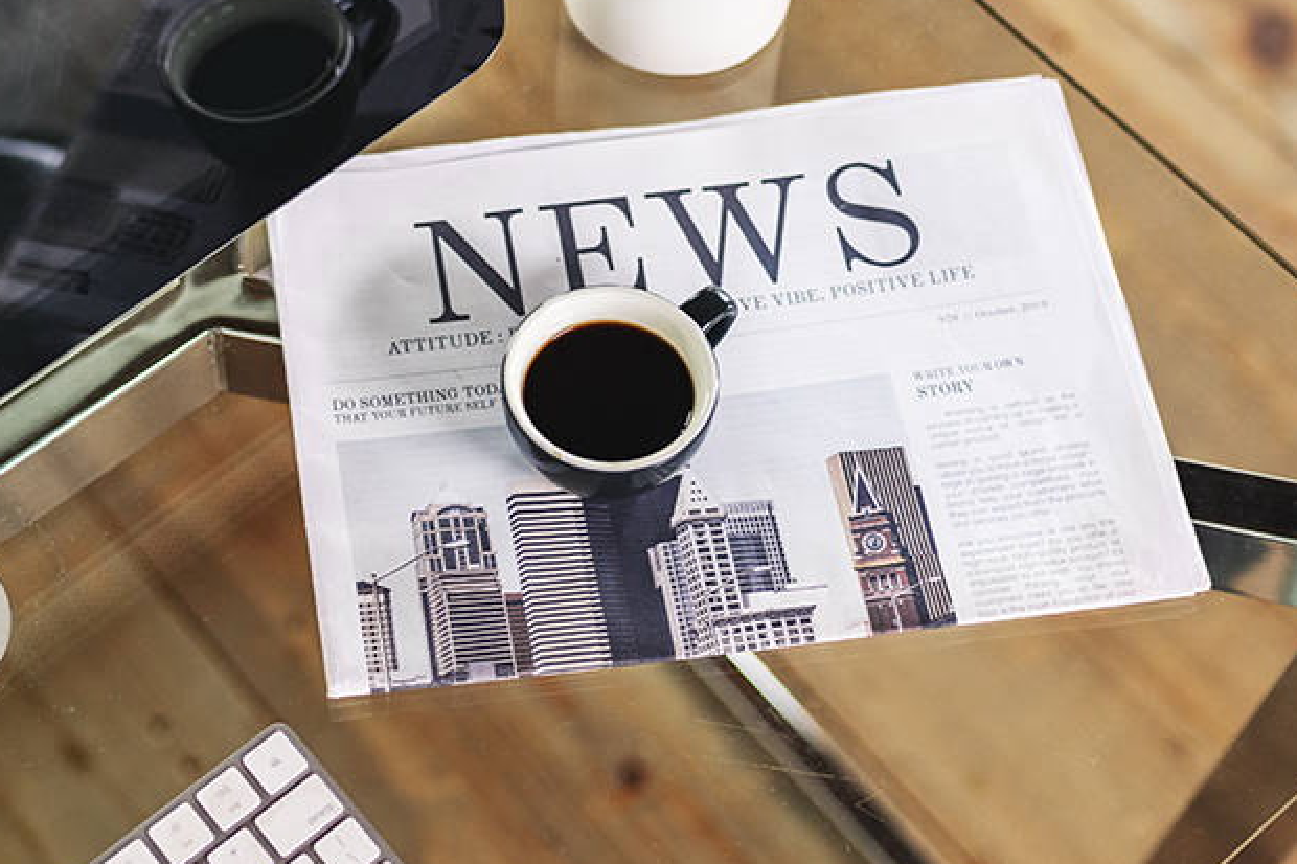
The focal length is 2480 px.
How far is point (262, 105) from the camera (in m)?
0.798
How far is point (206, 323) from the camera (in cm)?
87.2
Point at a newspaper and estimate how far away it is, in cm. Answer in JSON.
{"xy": [821, 425], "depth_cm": 82.5}
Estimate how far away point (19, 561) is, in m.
0.833
